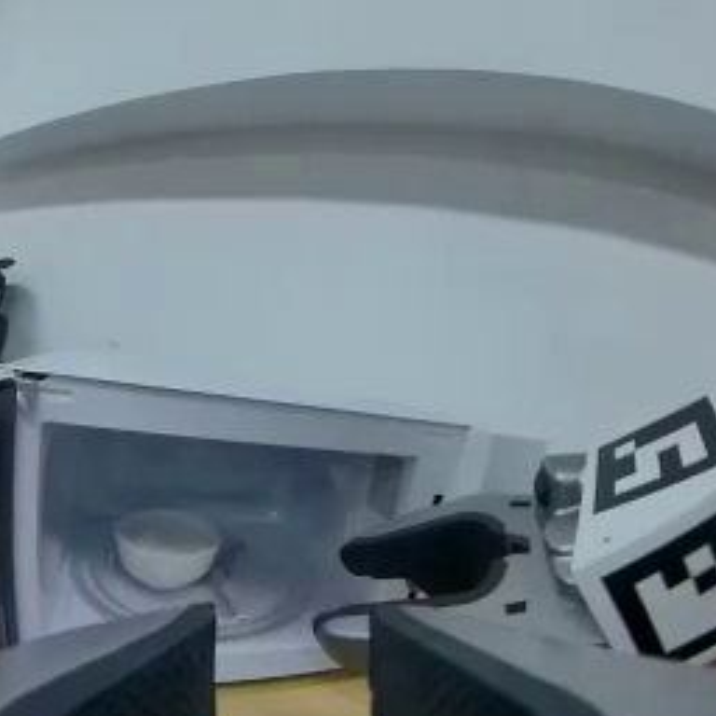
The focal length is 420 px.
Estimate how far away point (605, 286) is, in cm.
57.9
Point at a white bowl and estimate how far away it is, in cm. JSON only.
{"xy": [166, 546], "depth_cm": 36.9}
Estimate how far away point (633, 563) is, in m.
0.099
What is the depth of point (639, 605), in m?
0.099
